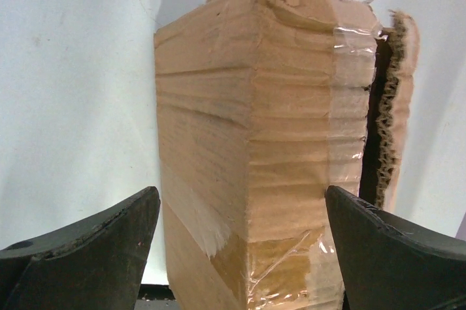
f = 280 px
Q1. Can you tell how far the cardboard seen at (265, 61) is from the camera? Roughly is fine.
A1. 5 in

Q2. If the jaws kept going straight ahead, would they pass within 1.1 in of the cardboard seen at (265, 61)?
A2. No

